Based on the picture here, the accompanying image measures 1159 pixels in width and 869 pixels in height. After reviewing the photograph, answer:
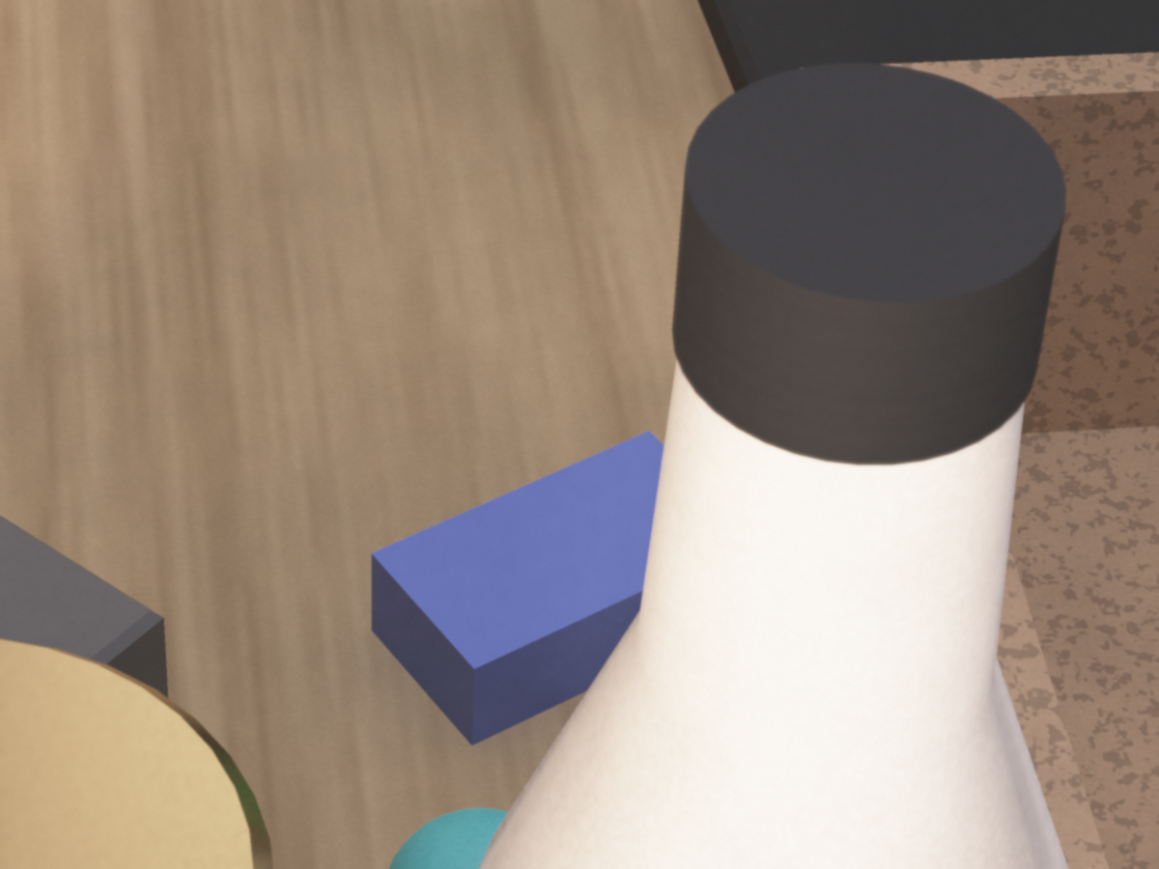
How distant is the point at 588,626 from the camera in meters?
0.538

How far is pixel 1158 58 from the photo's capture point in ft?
1.807

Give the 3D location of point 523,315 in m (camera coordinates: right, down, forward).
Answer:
(-0.010, -0.021, 0.613)

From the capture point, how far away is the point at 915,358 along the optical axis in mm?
268

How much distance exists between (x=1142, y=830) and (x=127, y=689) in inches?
8.97

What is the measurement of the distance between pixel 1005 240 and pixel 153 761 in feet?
0.362

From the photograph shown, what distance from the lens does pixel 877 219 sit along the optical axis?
0.271 m

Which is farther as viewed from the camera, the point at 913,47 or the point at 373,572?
the point at 913,47

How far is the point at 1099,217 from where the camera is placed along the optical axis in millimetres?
561

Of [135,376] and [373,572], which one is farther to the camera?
[135,376]

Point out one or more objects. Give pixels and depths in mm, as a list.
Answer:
- block (522, 590): 540 mm

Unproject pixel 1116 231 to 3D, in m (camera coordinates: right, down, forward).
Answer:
(0.086, -0.033, 0.563)

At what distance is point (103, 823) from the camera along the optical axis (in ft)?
1.086

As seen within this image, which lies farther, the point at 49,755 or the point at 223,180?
the point at 223,180

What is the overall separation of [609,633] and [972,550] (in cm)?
25.7

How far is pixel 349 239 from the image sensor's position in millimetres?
627

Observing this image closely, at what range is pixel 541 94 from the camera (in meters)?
0.660

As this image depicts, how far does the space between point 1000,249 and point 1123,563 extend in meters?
0.308
